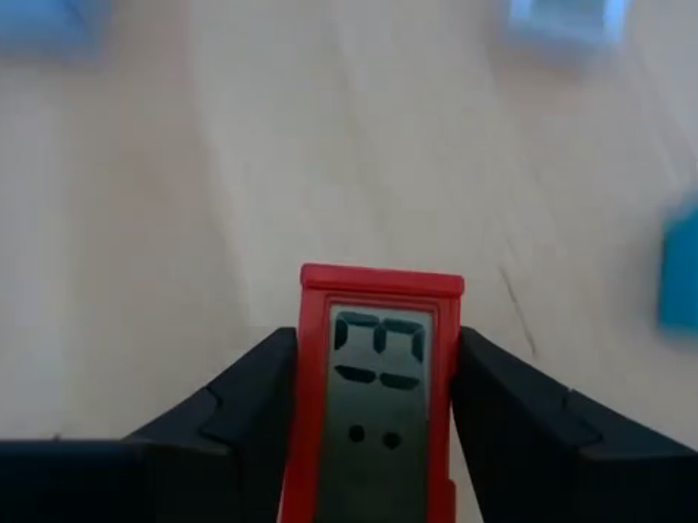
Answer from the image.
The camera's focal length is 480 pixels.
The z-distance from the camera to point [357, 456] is 93 mm.
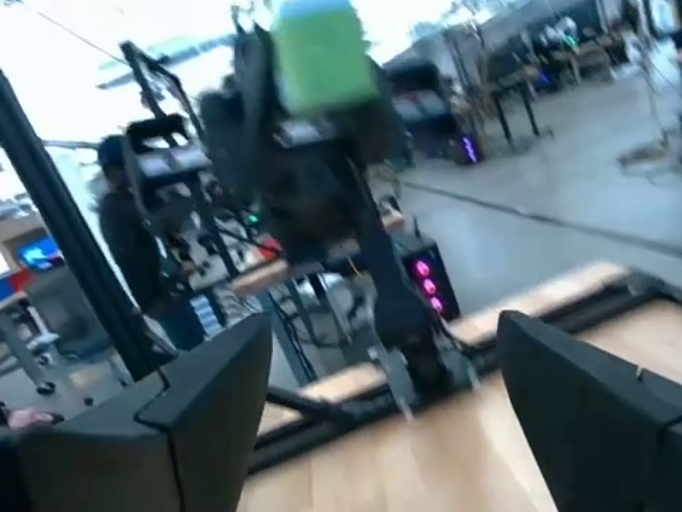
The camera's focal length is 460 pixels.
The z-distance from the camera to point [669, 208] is 2976 mm.
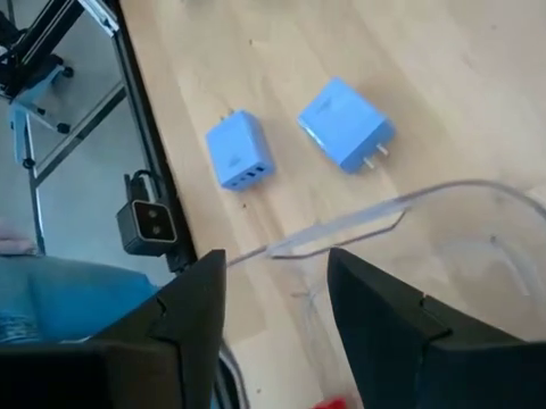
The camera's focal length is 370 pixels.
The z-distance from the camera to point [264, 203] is 327 mm.
